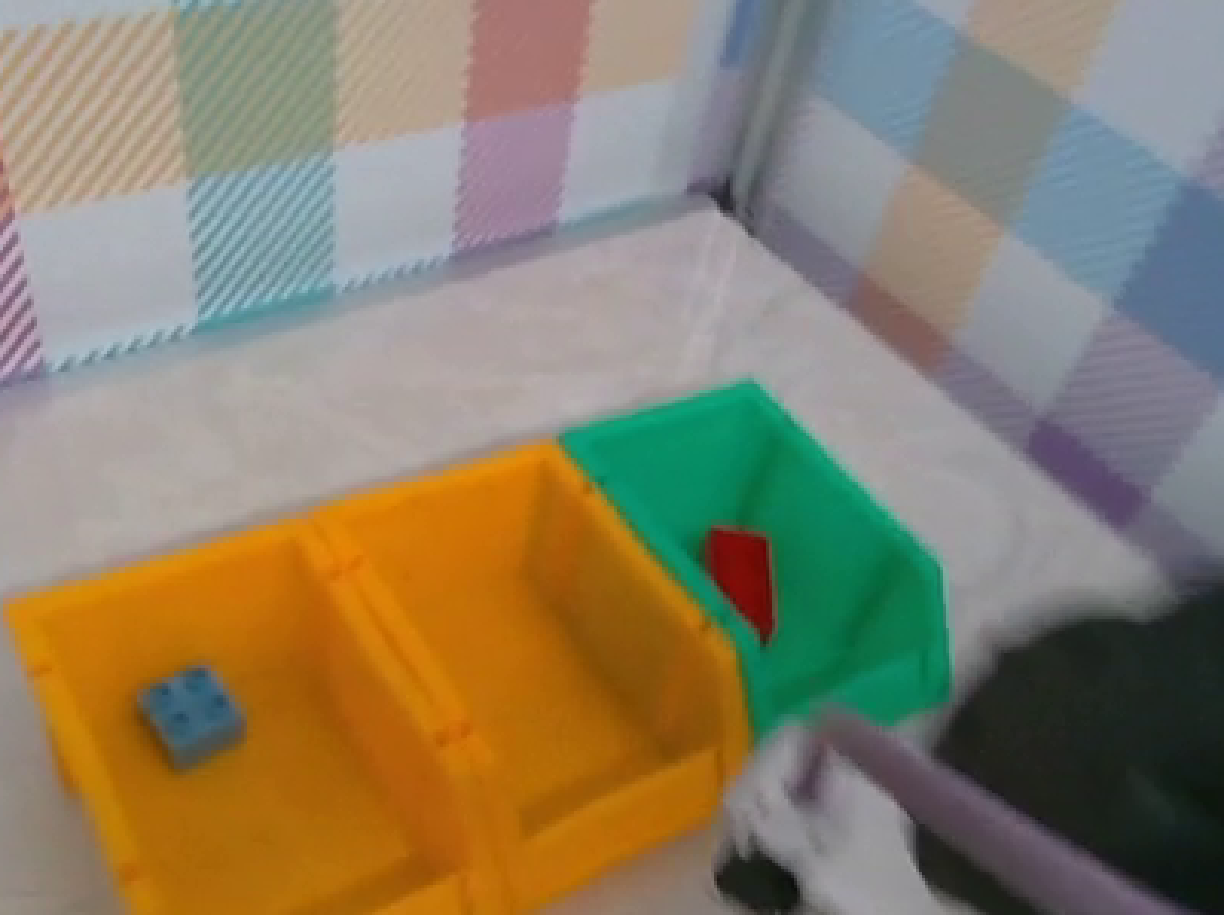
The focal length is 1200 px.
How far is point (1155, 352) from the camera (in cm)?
73.5
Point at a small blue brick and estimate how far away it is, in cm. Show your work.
Location: (187, 706)
Endpoints: (171, 678), (213, 756)
Apparent span = sqrt((213 - 171)^2 + (756 - 678)^2) = 89 px
Actual span ≈ 3.7 cm
Depth = focal length * actual span / apparent span = 1200 * 3.7 / 89 = 49.9 cm
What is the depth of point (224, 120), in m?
0.611
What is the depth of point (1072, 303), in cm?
76.4
